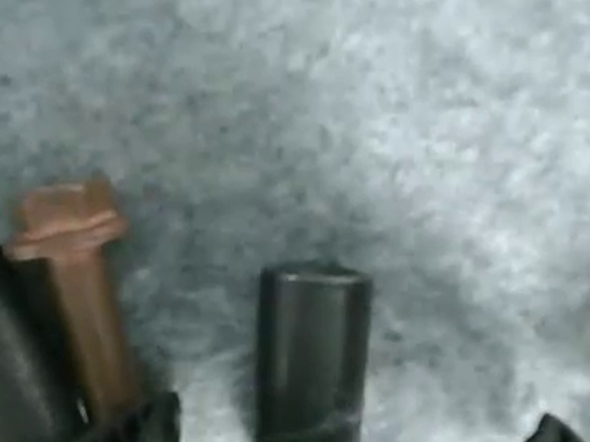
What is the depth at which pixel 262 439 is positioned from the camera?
11.0cm

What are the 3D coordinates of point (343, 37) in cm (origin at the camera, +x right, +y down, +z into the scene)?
(0.7, -2.9, 11.9)

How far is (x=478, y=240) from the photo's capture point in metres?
0.123

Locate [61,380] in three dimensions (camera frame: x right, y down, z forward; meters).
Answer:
(-0.035, 0.024, 0.106)

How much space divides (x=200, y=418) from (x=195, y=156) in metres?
0.044

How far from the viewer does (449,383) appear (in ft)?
0.405

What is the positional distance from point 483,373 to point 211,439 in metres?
0.047

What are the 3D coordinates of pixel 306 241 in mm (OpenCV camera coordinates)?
(2, 3, 120)

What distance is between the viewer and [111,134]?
11.6cm

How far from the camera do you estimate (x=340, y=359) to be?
0.355 feet

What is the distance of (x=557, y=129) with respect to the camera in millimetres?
124

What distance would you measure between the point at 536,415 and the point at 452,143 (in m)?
0.048

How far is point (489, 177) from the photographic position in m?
0.123

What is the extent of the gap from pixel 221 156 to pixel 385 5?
3.5 cm

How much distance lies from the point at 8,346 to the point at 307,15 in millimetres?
69

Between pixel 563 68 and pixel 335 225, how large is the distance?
44mm

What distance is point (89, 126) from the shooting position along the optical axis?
11.5cm

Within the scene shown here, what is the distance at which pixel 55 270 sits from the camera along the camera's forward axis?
10.5 cm
